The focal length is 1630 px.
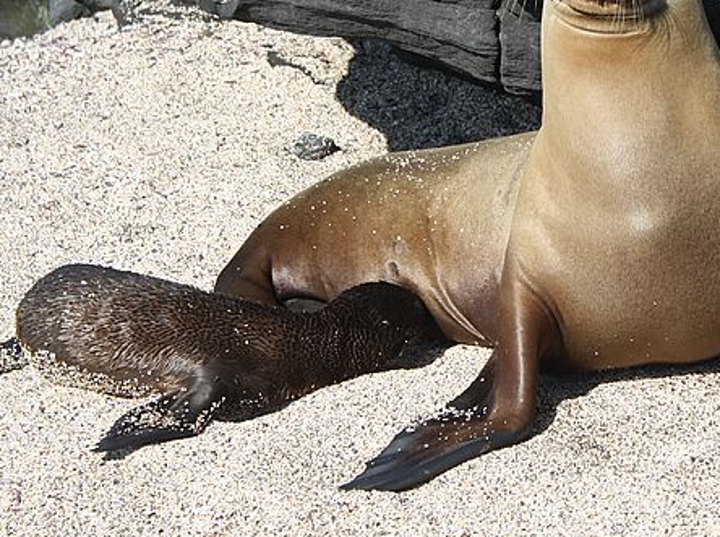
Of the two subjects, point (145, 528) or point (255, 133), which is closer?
point (145, 528)

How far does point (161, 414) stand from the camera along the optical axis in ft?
15.6

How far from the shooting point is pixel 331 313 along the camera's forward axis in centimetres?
513

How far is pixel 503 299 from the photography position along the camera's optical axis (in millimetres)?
4742

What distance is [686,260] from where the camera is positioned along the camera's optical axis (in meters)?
4.50

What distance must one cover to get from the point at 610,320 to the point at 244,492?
1144mm

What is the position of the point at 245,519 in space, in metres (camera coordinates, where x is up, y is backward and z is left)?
(-0.63, -4.12, 0.28)

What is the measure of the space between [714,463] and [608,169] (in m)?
0.92

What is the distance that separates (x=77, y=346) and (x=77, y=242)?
112cm

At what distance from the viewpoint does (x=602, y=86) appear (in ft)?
14.9

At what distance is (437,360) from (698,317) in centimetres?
100

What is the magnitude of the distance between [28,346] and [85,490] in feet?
2.98

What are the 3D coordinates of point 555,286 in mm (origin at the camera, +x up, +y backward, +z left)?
(-51, -4656, -559)

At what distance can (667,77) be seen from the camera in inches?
177

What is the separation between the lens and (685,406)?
14.6 feet

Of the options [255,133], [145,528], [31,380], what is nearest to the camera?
[145,528]

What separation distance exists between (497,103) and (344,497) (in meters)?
3.01

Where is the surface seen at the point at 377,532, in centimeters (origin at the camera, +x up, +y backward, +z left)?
(-64, -397, -4)

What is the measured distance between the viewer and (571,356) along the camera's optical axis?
4734 millimetres

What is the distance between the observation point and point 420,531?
397cm

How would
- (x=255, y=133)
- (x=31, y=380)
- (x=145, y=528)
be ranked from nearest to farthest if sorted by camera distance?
(x=145, y=528), (x=31, y=380), (x=255, y=133)

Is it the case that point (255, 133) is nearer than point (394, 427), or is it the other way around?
point (394, 427)

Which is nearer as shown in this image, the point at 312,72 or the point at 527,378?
the point at 527,378
